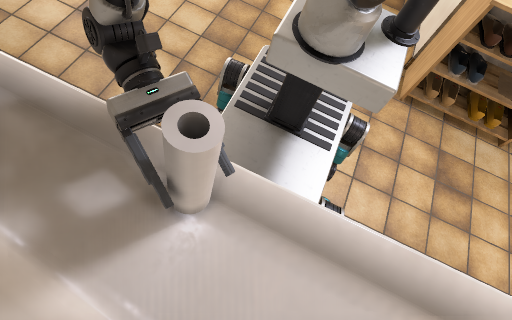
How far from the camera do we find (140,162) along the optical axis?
0.462 metres

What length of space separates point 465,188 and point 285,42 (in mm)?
1745

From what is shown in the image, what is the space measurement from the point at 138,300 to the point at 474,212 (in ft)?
6.337

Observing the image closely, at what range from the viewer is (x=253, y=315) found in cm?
51.1

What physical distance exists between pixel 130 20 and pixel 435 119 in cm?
210.3

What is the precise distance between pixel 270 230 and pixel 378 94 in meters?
0.346

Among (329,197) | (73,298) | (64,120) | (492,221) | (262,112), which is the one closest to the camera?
(73,298)

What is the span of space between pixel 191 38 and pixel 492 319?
1.922 m

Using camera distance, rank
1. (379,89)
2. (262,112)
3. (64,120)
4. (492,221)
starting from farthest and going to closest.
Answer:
(492,221) → (262,112) → (379,89) → (64,120)

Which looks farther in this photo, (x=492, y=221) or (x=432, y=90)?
(x=432, y=90)

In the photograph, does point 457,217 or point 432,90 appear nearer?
point 457,217

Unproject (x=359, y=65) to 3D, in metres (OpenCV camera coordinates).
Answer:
(0.205, -0.187, 0.640)

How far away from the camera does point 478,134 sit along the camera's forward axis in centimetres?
210.4

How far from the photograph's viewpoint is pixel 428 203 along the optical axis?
1779mm

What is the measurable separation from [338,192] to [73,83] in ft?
4.887

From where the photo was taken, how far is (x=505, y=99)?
1852 millimetres

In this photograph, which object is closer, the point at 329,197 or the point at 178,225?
the point at 178,225

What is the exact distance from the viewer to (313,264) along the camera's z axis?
567mm

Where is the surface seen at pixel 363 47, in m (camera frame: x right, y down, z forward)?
(0.221, -0.231, 0.665)

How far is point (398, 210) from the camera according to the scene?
1.720 m

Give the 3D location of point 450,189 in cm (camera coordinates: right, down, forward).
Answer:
(111.4, 16.9, 185.4)

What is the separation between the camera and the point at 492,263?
1.688 m

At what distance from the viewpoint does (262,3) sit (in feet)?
7.433
